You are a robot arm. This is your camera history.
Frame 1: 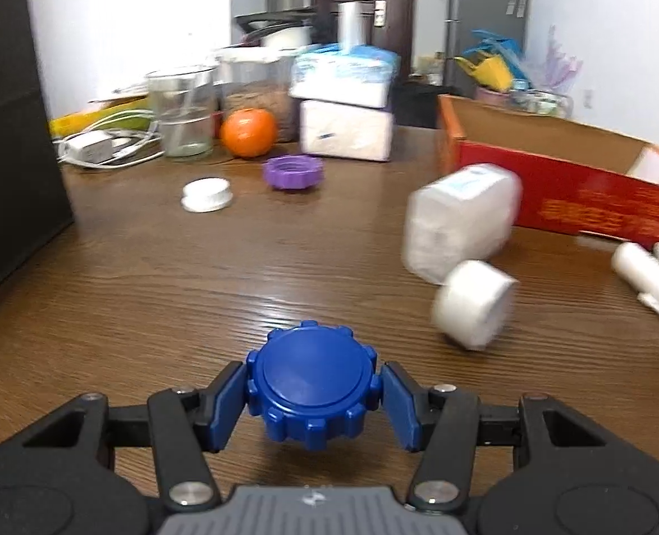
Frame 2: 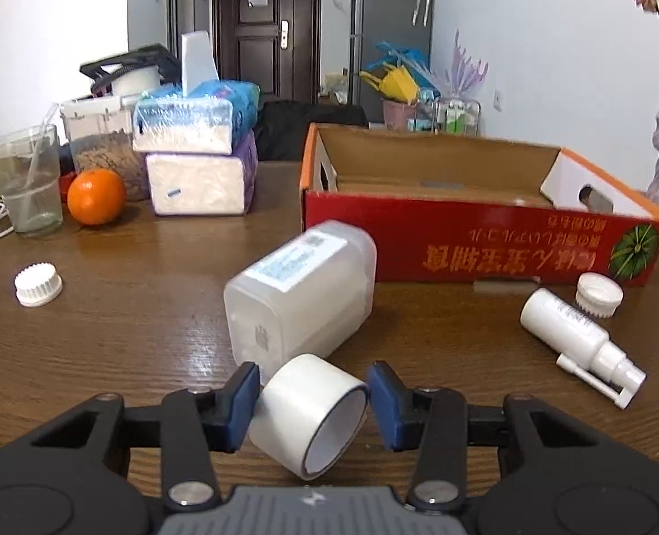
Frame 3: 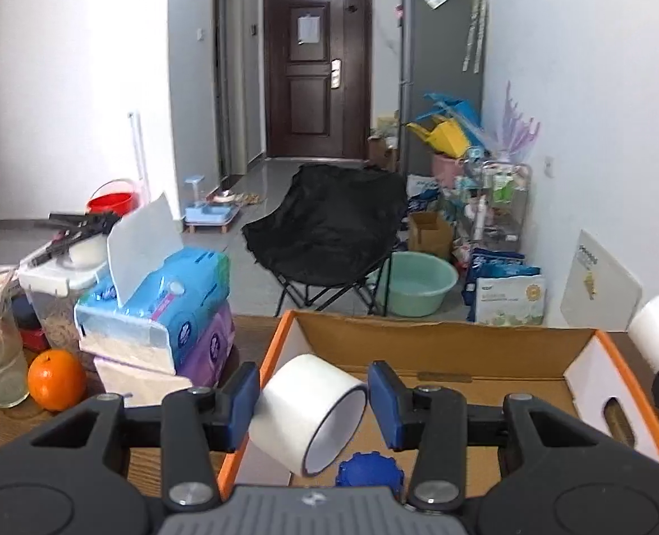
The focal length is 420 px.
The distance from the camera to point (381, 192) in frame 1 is 16.2 inches.
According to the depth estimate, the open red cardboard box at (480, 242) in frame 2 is 11.8 inches from the camera.
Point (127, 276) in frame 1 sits 11.0 inches from the camera.
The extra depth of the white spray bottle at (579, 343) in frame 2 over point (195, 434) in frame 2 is 5.9 inches.
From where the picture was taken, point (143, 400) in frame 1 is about 7.6 inches away.
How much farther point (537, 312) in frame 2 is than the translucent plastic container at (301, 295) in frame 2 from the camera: 2.1 inches.
